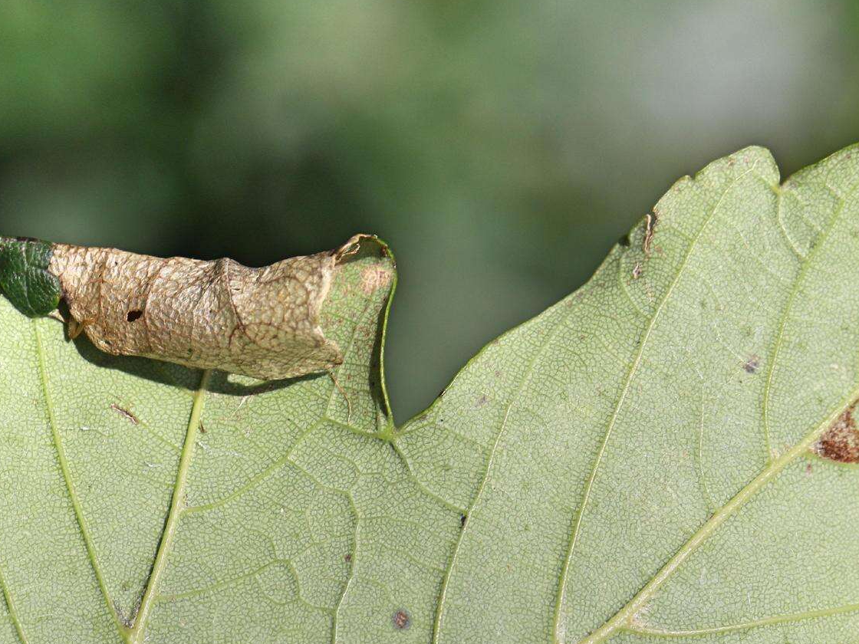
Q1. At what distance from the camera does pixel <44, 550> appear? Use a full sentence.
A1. The z-distance from the camera to pixel <44, 550> is 10.8 centimetres.

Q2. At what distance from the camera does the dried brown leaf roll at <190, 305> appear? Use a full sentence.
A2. The z-distance from the camera to the dried brown leaf roll at <190, 305> is 10.5 centimetres.

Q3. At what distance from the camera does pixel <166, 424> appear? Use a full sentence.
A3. The z-distance from the camera to pixel <166, 424> is 10.7 centimetres.

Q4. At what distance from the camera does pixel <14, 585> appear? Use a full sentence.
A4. The z-distance from the camera to pixel <14, 585> is 10.7 centimetres.

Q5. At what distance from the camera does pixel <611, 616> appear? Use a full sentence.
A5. The z-distance from the camera to pixel <611, 616> is 10.6 centimetres.

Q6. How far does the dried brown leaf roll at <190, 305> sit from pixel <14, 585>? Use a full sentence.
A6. A string stretched from pixel <14, 585> to the dried brown leaf roll at <190, 305> would measure 2.5 centimetres.

